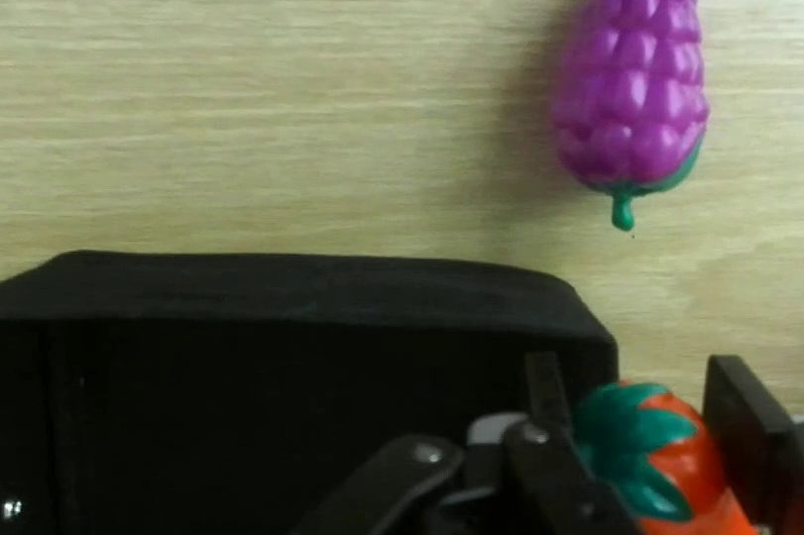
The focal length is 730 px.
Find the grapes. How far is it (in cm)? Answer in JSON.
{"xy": [632, 93], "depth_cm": 19.4}
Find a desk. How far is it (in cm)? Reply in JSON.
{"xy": [220, 154], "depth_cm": 22.7}
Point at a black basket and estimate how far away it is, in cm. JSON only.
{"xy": [320, 286], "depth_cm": 20.3}
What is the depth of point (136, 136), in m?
0.223
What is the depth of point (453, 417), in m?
0.252
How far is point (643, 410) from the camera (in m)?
0.152
